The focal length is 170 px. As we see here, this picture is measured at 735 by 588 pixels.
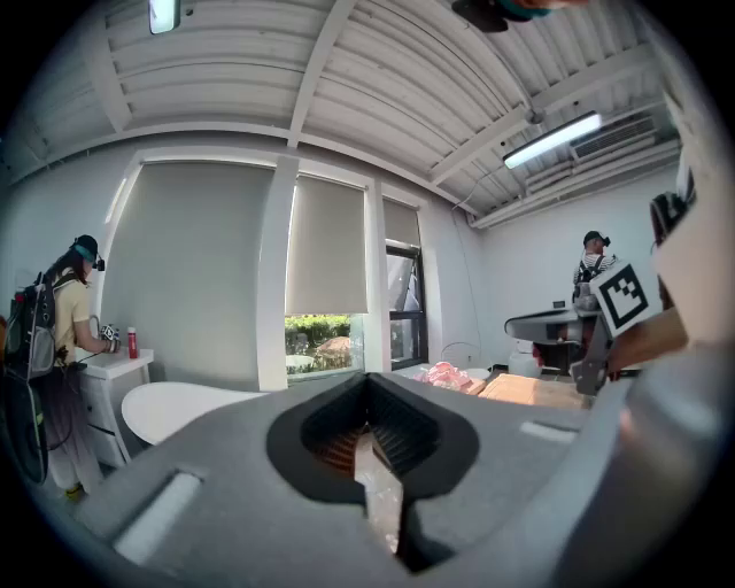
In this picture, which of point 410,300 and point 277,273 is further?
point 410,300

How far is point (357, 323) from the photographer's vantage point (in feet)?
6.142

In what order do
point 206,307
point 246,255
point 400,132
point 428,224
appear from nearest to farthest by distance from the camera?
1. point 206,307
2. point 246,255
3. point 400,132
4. point 428,224

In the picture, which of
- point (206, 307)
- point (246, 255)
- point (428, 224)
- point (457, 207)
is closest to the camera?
point (206, 307)

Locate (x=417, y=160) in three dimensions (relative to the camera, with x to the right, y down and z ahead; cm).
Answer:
(60.8, -161.8, 182.1)

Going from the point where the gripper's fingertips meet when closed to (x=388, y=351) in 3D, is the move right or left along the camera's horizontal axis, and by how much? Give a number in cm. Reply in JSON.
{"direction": "right", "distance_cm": 18.0}

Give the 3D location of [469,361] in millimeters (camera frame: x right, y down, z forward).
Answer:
(1420, 999, 2158)

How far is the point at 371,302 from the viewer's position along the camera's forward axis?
1692 millimetres

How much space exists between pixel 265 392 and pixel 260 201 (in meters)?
1.595

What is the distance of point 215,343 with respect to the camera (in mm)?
1039

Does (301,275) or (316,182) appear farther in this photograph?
(316,182)

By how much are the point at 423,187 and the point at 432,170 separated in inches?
11.45

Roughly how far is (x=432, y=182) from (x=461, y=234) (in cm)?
98.9

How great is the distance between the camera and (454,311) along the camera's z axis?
2.098m

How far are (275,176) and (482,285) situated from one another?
10.582ft

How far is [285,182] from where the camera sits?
1332 mm

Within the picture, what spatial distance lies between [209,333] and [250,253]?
0.718 meters

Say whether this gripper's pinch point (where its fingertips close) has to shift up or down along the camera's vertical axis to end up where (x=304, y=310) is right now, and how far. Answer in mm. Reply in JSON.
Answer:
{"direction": "down", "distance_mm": 118}

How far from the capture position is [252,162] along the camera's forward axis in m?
1.285

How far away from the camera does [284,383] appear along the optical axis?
1119 millimetres

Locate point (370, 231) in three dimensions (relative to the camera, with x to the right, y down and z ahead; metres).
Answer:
(0.021, -0.625, 1.780)

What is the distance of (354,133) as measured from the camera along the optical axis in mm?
1446

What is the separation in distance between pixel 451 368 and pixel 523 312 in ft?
7.212

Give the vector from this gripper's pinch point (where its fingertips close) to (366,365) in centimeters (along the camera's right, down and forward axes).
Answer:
(-2.3, 73.7, 162.9)

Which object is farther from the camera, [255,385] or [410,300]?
[410,300]

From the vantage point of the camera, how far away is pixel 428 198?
87.42 inches

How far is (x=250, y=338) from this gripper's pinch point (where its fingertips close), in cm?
145.4
